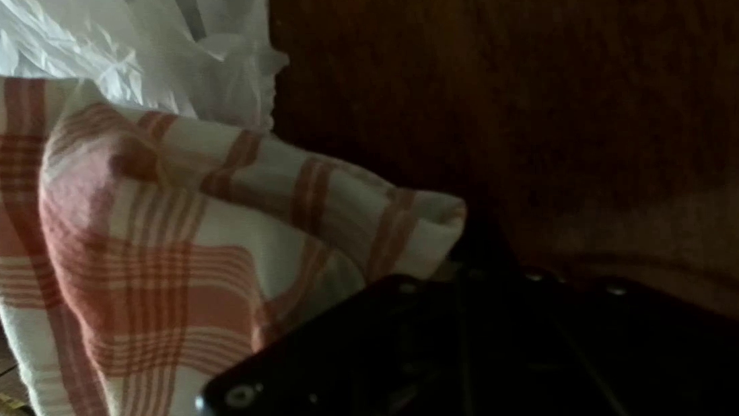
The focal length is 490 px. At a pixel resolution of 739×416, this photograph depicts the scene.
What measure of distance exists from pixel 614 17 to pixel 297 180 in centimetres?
9.3

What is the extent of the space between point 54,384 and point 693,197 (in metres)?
0.200

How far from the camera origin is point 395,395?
4.64 inches

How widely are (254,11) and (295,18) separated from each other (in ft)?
0.043

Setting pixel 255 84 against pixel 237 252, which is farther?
pixel 255 84

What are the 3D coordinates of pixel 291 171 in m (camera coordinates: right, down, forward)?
(-0.023, -0.011, 0.147)

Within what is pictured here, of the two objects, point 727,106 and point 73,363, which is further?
point 73,363

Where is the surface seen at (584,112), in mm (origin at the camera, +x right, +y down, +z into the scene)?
(58, -26, 132)

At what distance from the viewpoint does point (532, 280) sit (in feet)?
0.408

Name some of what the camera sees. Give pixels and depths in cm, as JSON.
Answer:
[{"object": "towel", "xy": [158, 262], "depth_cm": 13.7}]

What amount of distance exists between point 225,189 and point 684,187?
12.9 cm

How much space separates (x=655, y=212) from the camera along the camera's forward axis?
0.459 feet

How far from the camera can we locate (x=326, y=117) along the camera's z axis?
170mm

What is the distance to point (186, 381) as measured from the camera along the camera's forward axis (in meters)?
0.150

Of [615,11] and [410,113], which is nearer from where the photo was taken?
[615,11]

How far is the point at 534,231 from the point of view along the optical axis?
6.35 inches

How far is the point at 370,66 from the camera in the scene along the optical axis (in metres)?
0.152

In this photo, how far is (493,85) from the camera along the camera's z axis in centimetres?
13.9
